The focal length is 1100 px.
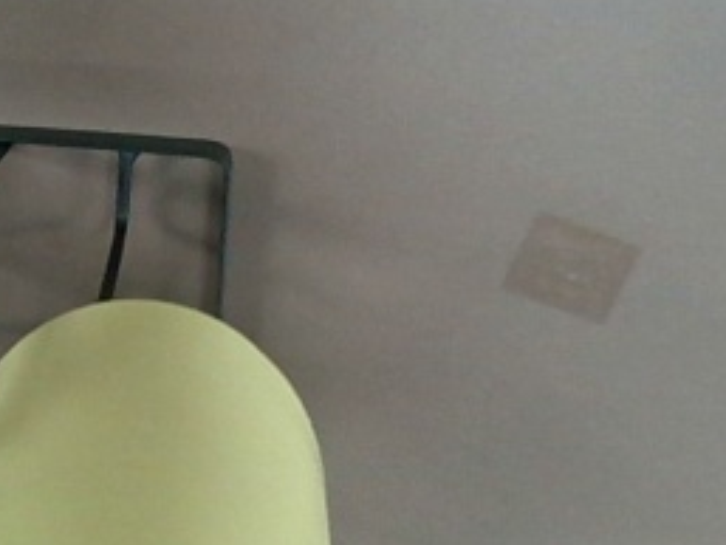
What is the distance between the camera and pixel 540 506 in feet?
1.07

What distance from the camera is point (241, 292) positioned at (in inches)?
11.69

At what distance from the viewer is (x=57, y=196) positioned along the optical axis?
282 mm

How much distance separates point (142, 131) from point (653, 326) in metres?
0.15

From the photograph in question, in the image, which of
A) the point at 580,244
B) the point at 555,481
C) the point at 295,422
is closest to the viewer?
the point at 295,422

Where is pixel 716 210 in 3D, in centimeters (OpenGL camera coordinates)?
(9.0, 1.6, -29.9)

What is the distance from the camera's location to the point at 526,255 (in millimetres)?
299

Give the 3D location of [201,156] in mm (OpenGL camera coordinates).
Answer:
(-42, 30, -278)

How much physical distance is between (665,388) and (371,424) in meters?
0.08

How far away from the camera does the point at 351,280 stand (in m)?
0.30

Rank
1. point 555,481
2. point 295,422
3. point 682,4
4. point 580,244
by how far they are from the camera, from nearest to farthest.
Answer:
point 295,422, point 682,4, point 580,244, point 555,481

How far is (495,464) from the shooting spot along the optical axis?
0.32 m

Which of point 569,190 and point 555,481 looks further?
point 555,481

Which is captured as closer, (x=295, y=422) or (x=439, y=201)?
(x=295, y=422)

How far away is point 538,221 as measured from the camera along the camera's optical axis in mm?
296

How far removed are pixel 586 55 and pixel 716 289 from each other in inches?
2.91

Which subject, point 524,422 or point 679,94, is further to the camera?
point 524,422

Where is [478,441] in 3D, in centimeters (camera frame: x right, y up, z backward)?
(3.2, -4.8, -31.8)

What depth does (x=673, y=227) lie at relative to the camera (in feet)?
0.98

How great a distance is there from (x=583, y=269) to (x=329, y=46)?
90mm

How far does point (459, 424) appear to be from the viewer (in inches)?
12.44

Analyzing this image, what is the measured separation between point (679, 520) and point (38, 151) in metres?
0.21

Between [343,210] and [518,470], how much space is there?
9.3cm
